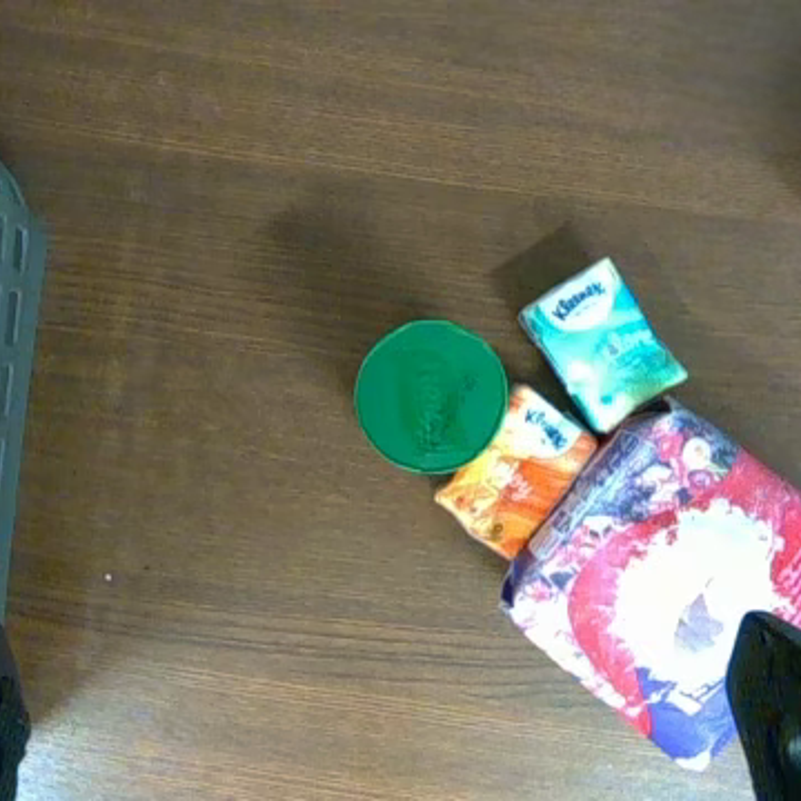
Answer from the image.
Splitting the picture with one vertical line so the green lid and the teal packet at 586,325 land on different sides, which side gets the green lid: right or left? left
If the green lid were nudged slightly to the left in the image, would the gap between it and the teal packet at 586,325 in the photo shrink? no
